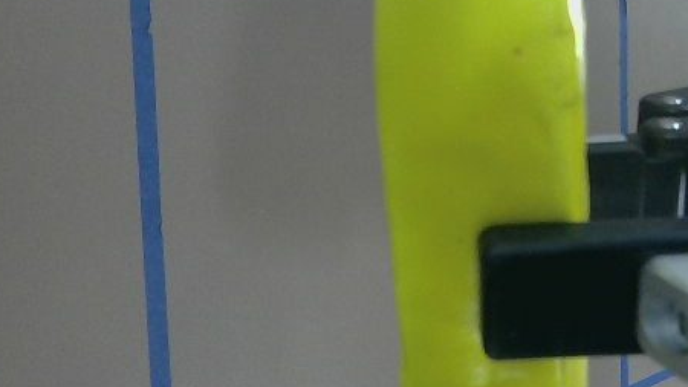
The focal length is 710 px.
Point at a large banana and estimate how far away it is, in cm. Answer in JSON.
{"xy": [477, 23], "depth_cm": 11.8}
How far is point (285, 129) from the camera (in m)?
0.393
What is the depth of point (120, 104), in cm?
33.7
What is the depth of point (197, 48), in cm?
35.9
